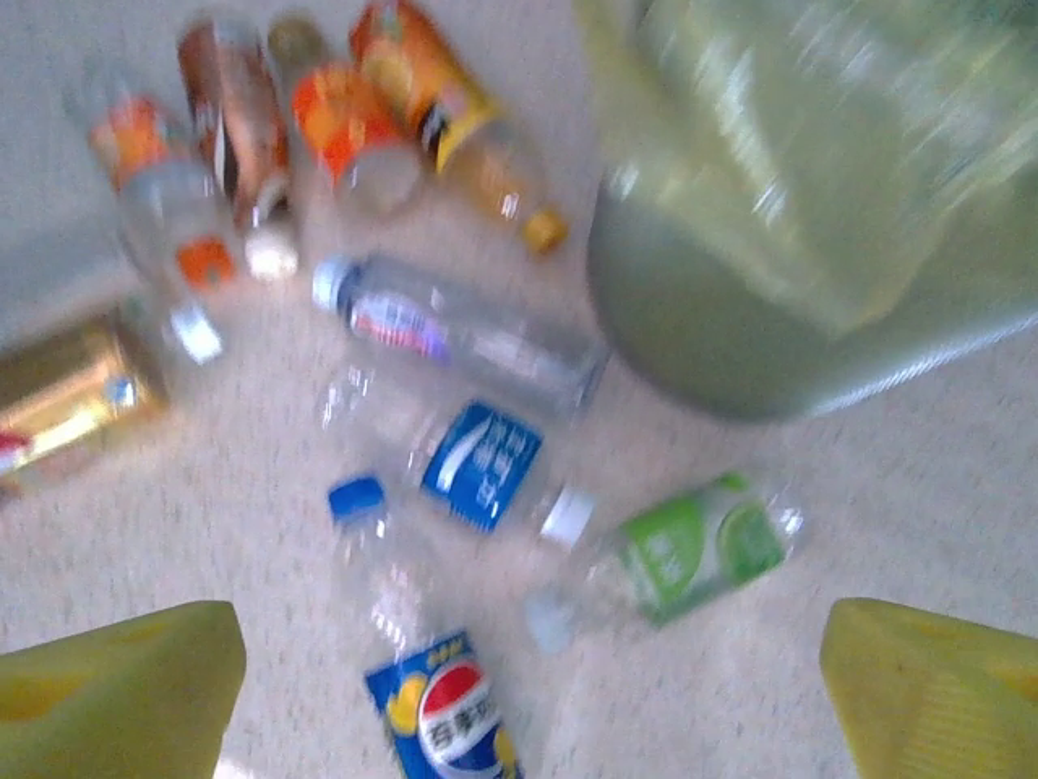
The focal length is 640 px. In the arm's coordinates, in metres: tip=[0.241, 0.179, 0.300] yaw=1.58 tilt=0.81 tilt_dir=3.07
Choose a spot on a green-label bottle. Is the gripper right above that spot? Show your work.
Green-label bottle: at (690, 552)
Where the gripper would land: (493, 629)
Gap right in the picture ≈ 0.100 m
Gap up in the picture ≈ 0.035 m
Picture right, in the arm's axes = (cos(yaw), sin(yaw)) = (cos(1.58), sin(1.58)) = (-0.009, 1.000)
Picture up, in the arm's axes = (-sin(yaw), cos(yaw)) = (-1.000, -0.009)
Move = gap right * picture right + gap up * picture up = 0.100 * (-0.009, 1.000) + 0.035 * (-1.000, -0.009) = (-0.036, 0.100) m
Target = tip + move = (0.241, 0.179) + (-0.036, 0.100) = (0.205, 0.279) m
Length of the move = sqrt((-0.036)^2 + 0.100^2) = 0.106 m
Lined up (within 0.02 m)? 0.106 >= 0.02, so no
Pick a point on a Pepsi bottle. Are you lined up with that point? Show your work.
Pepsi bottle: at (446, 714)
Where the gripper would land: (493, 629)
Gap right in the picture ≈ -0.022 m
Gap up in the picture ≈ -0.038 m
Picture right, in the arm's axes = (cos(yaw), sin(yaw)) = (cos(1.58), sin(1.58)) = (-0.009, 1.000)
Picture up, in the arm's axes = (-sin(yaw), cos(yaw)) = (-1.000, -0.009)
Move = gap right * picture right + gap up * picture up = -0.022 * (-0.009, 1.000) + (-0.038) * (-1.000, -0.009) = (0.038, -0.022) m
Target = tip + move = (0.241, 0.179) + (0.038, -0.022) = (0.279, 0.157) m
Length of the move = sqrt(0.038^2 + (-0.022)^2) = 0.044 m
Lined up (within 0.02 m)? 0.044 >= 0.02, so no
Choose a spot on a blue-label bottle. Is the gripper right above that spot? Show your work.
Blue-label bottle: at (484, 463)
Where the gripper would land: (493, 629)
Gap right in the picture ≈ -0.006 m
Gap up in the picture ≈ 0.080 m
Picture right, in the arm's axes = (cos(yaw), sin(yaw)) = (cos(1.58), sin(1.58)) = (-0.009, 1.000)
Picture up, in the arm's axes = (-sin(yaw), cos(yaw)) = (-1.000, -0.009)
Move = gap right * picture right + gap up * picture up = -0.006 * (-0.009, 1.000) + 0.080 * (-1.000, -0.009) = (-0.080, -0.007) m
Target = tip + move = (0.241, 0.179) + (-0.080, -0.007) = (0.161, 0.172) m
Length of the move = sqrt((-0.080)^2 + (-0.007)^2) = 0.080 m
Lined up (within 0.02 m)? 0.080 >= 0.02, so no
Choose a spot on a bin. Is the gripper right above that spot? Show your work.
Bin: at (811, 193)
Where the gripper would land: (493, 629)
Gap right in the picture ≈ 0.077 m
Gap up in the picture ≈ 0.104 m
Picture right, in the arm's axes = (cos(yaw), sin(yaw)) = (cos(1.58), sin(1.58)) = (-0.009, 1.000)
Picture up, in the arm's axes = (-sin(yaw), cos(yaw)) = (-1.000, -0.009)
Move = gap right * picture right + gap up * picture up = 0.077 * (-0.009, 1.000) + 0.104 * (-1.000, -0.009) = (-0.105, 0.076) m
Target = tip + move = (0.241, 0.179) + (-0.105, 0.076) = (0.136, 0.255) m
Length of the move = sqrt((-0.105)^2 + 0.076^2) = 0.130 m
Lined up (within 0.02 m)? 0.130 >= 0.02, so no
